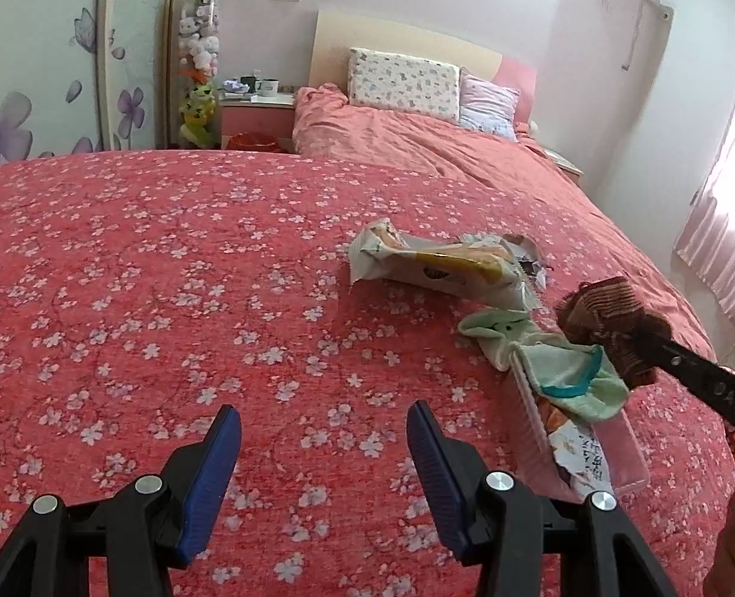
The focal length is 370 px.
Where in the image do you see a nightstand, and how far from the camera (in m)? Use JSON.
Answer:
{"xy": [255, 106], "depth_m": 1.739}

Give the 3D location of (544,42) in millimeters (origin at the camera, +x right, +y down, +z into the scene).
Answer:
(1309, -1815, 1956)

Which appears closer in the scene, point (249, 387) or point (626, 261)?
point (249, 387)

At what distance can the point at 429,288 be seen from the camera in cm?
25.0

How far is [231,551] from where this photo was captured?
0.369ft

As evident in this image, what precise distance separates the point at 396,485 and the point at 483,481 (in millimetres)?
90

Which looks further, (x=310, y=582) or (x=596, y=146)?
(x=596, y=146)

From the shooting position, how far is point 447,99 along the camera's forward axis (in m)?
1.948

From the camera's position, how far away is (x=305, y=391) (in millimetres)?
180

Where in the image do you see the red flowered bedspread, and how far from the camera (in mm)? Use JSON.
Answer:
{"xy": [87, 317], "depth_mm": 176}

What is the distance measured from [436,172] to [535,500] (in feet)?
4.285

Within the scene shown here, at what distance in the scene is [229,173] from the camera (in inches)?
13.93

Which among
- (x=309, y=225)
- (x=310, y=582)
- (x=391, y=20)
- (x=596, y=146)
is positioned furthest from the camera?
(x=596, y=146)

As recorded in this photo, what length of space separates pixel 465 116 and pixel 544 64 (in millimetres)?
926

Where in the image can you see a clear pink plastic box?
[599,456]

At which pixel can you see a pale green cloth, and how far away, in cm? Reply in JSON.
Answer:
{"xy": [562, 371], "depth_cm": 18.8}

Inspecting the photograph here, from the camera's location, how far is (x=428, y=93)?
1910mm

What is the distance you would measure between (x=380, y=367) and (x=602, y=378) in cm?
13.4

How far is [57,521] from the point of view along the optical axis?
1.78 inches

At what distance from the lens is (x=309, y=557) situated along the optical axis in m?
0.119

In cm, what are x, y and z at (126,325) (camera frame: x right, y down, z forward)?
(-13.7, 1.4, 18.0)
